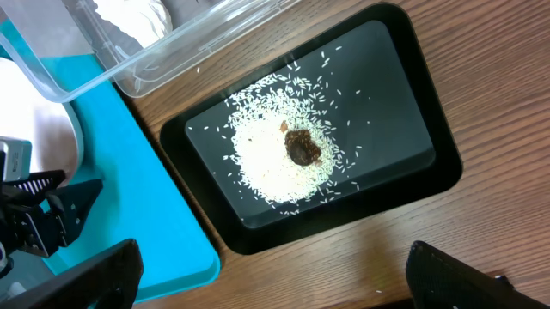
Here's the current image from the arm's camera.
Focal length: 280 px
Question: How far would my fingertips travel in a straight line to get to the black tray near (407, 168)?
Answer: 0.261 meters

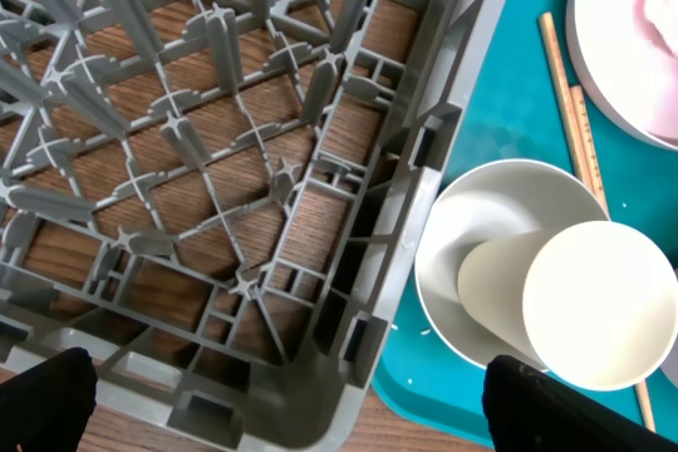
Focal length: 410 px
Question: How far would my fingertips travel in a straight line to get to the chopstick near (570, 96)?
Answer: 0.286 meters

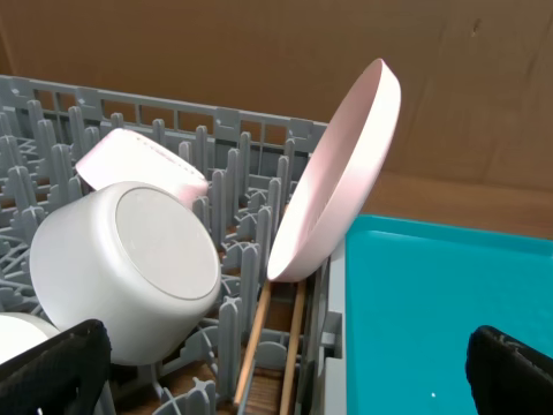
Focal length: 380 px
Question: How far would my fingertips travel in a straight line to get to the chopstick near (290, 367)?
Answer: 0.176 meters

